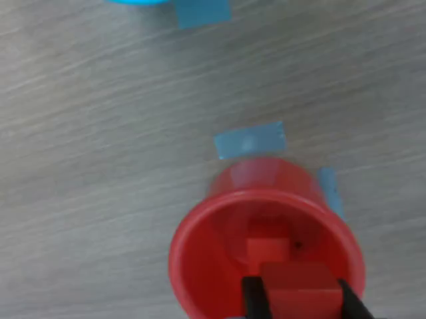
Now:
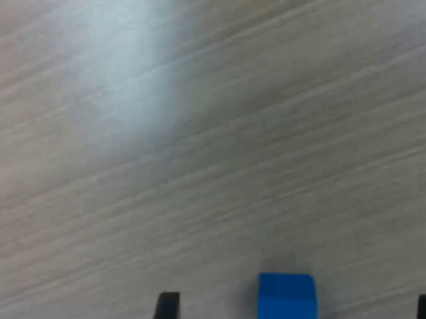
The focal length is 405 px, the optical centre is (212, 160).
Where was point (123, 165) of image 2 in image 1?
out of view
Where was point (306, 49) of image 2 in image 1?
out of view
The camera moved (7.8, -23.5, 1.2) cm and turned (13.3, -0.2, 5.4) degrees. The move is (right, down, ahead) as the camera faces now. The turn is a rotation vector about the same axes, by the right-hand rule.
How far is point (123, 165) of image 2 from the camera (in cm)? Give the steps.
Match in image 1: out of view, so can't triangulate
Depth ≈ 20.4 cm
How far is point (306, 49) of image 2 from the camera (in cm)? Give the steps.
Match in image 1: out of view, so can't triangulate
Depth ≈ 18.6 cm
